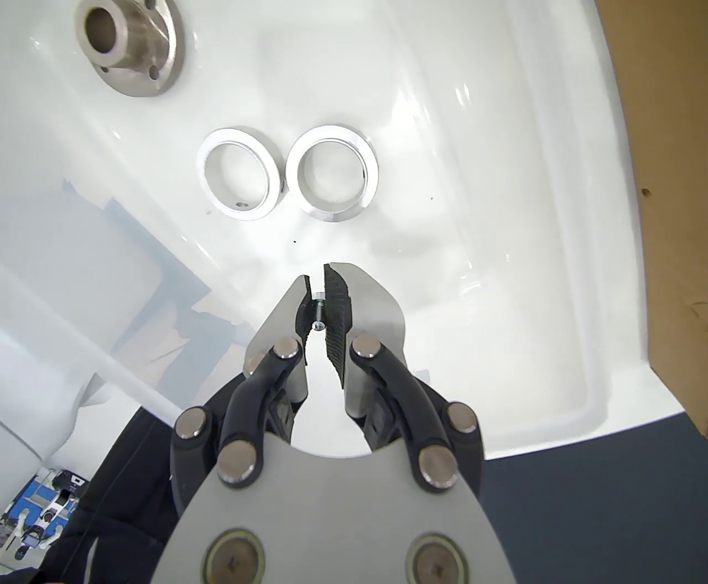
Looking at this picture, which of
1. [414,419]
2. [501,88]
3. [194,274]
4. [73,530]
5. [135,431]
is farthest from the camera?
[135,431]

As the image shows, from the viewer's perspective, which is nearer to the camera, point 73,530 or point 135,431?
point 73,530

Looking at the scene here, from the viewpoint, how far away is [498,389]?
239 mm

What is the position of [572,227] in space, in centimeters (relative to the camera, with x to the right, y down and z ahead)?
(13.8, -3.4, 14.8)

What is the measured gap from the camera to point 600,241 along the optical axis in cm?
14.9

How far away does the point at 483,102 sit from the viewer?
0.400 feet

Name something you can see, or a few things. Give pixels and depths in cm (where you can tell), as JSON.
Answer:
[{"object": "clear plastic tray", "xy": [498, 275]}, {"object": "flanged metal hub", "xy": [130, 42], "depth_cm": 11.0}, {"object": "small silver screw", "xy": [317, 316]}]

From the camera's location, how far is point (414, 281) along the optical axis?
0.608 ft

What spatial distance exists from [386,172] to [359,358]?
0.109 meters

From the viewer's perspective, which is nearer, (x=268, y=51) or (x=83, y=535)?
(x=268, y=51)

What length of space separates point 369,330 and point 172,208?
0.164m

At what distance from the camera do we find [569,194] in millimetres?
138

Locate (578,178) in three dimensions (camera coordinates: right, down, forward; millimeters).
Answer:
(130, -58, 133)

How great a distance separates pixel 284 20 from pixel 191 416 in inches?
6.44

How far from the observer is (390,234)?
0.168 m

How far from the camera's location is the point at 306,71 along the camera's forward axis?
126 millimetres

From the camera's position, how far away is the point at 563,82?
0.112 m

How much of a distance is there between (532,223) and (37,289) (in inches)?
10.13
